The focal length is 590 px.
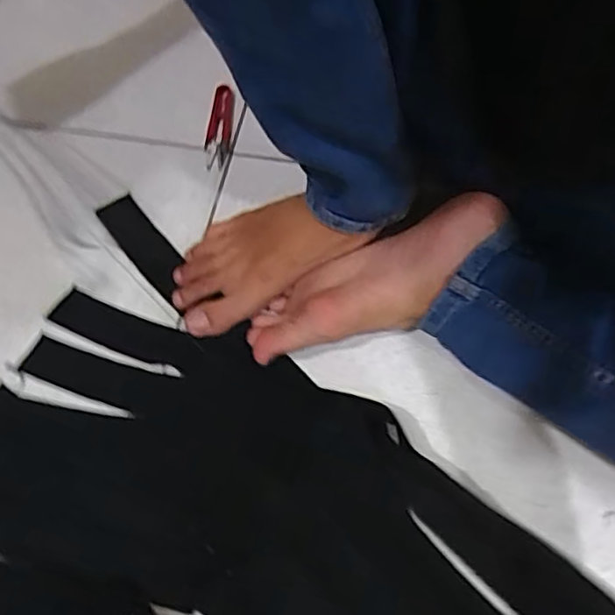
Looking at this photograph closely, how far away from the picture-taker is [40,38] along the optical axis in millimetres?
752

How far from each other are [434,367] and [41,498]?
0.34 metres

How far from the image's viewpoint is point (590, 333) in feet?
1.41

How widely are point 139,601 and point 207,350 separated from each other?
0.655ft

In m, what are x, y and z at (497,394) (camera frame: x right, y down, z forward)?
(0.157, 0.072, 0.490)

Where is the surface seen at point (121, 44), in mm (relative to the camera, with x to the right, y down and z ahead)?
(-230, -326, 732)

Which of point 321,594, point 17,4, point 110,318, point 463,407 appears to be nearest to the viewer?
point 321,594

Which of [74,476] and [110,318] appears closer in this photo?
[74,476]

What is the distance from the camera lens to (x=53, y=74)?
29.17 inches

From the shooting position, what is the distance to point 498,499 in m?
0.46

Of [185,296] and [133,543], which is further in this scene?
[185,296]

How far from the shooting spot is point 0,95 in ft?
2.34

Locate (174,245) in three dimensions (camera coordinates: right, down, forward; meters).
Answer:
(-0.127, -0.059, 0.564)

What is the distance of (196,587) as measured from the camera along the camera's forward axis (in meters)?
0.43

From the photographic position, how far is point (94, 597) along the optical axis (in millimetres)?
440

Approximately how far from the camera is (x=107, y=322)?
1.795ft

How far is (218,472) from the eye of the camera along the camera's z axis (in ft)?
1.56

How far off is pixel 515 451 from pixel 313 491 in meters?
0.17

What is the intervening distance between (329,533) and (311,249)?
23.1 centimetres

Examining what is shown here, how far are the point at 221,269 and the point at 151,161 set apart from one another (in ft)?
0.56

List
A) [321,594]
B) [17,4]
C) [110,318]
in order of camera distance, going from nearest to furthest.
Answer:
1. [321,594]
2. [110,318]
3. [17,4]

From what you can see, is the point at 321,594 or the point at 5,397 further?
the point at 5,397

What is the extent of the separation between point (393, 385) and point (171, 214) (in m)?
0.27
